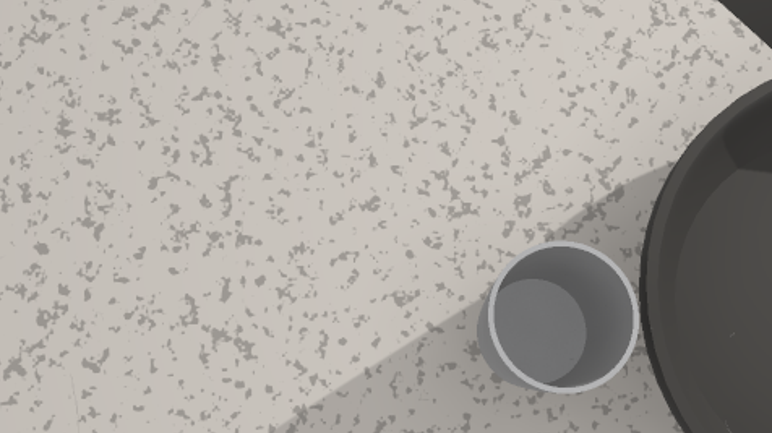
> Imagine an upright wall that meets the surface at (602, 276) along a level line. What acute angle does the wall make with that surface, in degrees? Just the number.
2
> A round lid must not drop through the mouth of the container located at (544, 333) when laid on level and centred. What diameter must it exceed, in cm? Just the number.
3.8
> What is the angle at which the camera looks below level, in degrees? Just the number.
79
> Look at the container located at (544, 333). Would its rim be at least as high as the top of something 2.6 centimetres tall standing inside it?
yes
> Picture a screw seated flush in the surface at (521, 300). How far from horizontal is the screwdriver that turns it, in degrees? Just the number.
90
